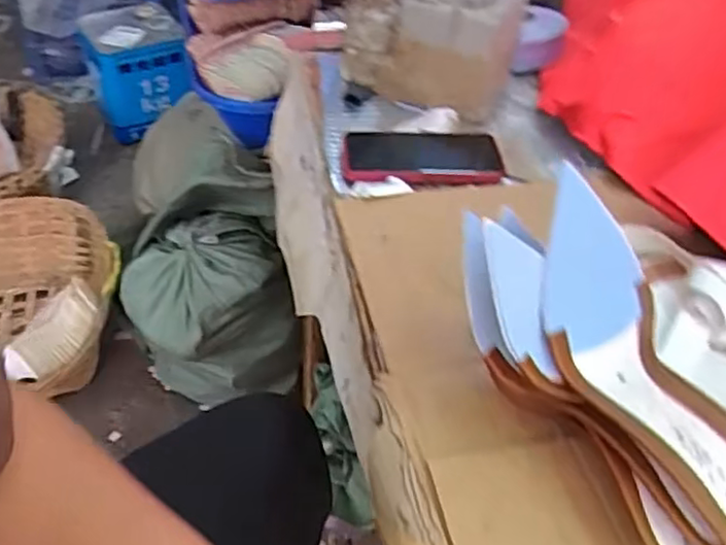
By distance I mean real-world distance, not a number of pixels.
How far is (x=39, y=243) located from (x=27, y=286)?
109 mm

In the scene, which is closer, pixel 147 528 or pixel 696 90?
pixel 147 528

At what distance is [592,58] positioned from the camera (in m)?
0.751

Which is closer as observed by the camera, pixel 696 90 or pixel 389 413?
pixel 389 413

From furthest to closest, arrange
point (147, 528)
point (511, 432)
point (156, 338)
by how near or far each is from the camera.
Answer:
1. point (156, 338)
2. point (511, 432)
3. point (147, 528)

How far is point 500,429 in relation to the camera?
18.23 inches

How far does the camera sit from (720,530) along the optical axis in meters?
0.367

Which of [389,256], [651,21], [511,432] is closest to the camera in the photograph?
[511,432]

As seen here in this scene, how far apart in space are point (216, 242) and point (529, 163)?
0.632 metres

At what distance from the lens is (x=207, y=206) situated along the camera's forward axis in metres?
1.205

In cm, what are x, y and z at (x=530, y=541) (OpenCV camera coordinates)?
(10.0, 16.2, 40.5)

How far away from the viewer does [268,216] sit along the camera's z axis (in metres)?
1.175

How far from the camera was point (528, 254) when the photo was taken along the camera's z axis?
0.418 meters

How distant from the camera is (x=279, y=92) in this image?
106.9 centimetres

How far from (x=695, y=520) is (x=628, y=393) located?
0.077 meters

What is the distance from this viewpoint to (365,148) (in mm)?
718

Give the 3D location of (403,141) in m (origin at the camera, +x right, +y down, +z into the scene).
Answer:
(0.042, -0.138, 0.723)

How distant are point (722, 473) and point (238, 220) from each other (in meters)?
0.959

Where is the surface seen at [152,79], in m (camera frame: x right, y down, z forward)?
(-0.623, -0.568, 2.002)

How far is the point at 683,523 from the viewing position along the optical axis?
378 millimetres

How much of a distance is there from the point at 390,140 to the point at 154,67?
4.824 feet

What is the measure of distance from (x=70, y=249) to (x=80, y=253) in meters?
0.025

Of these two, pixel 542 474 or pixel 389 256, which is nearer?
pixel 542 474
